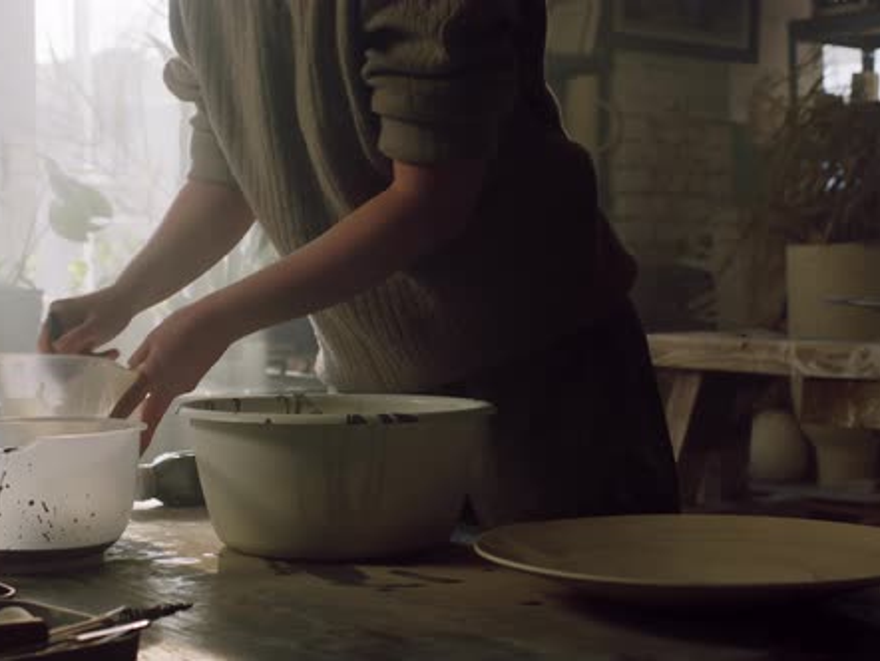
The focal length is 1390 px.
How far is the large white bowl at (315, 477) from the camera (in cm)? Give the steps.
Opposite edges: (196, 471), (483, 477)
Physical span ~ 22.9 cm
Apparent span = sqrt((483 - 196)**2 + (477 - 471)**2) = 287 px
Distance = focal length * physical span / apparent span = 1390 * 22.9 / 287 = 110.9 cm
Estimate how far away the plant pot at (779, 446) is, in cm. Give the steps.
Opposite edges: (777, 408), (777, 484)
Physical span ~ 20.8 cm
Apparent span = 484 - 408 = 76 px
Distance = focal length * physical span / apparent span = 1390 * 20.8 / 76 = 380.4 cm
